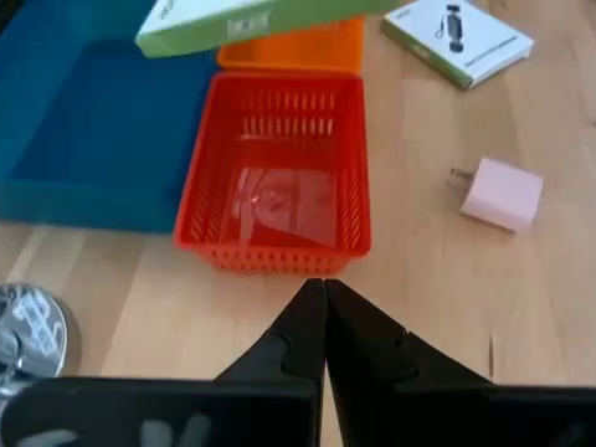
- Of the spot at (297, 70) and the spot at (176, 205), which lies nearer to the camera?
= spot at (176, 205)
- What margin of depth does the spot at (255, 98) have over the spot at (525, 364)? I need it in cm.
= 7.1
- Is the spot at (356, 162) more distant from the camera than 50 cm?
= no
- Estimate depth: the spot at (54, 324). I need it in cm.
= 23.3
- If you measured straight from the spot at (54, 324) to the spot at (297, 70) with a ruler, what would you get? I need it in cm.
= 23.9
- The spot at (409, 287) — depth? I need it in cm.
= 26.8
